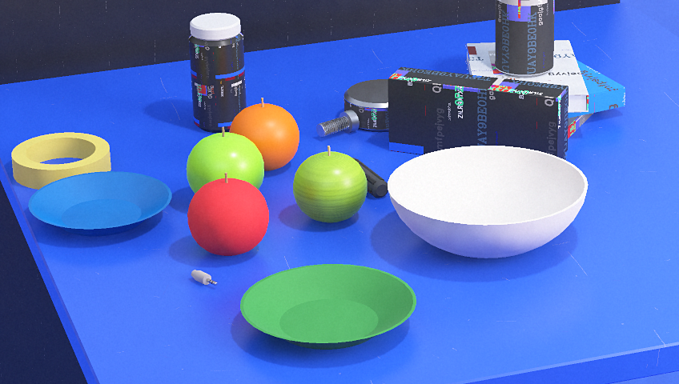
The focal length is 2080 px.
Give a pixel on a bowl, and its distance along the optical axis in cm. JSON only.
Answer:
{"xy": [488, 198], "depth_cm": 213.2}

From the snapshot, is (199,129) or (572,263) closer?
(572,263)

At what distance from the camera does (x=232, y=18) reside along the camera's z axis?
7.655 feet

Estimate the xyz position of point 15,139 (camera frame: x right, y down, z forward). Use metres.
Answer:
(-0.367, -0.059, 2.357)

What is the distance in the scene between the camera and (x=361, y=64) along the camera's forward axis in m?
2.552

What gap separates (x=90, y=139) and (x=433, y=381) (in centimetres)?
63.3

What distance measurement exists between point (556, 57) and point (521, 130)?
0.649 feet

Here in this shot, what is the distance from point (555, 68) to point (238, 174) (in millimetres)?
435

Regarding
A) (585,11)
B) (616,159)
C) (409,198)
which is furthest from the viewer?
(585,11)

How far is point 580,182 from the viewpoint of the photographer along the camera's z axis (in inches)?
81.33

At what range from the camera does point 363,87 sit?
237.9cm

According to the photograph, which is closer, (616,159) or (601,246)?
(601,246)

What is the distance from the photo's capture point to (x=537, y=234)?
1.985 m

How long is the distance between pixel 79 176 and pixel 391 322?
46.9 cm

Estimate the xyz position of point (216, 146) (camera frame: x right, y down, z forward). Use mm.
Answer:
(-126, -47, 2133)

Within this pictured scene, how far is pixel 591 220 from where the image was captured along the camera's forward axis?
2.112 metres

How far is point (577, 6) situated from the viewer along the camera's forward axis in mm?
2778

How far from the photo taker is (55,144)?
7.530 feet
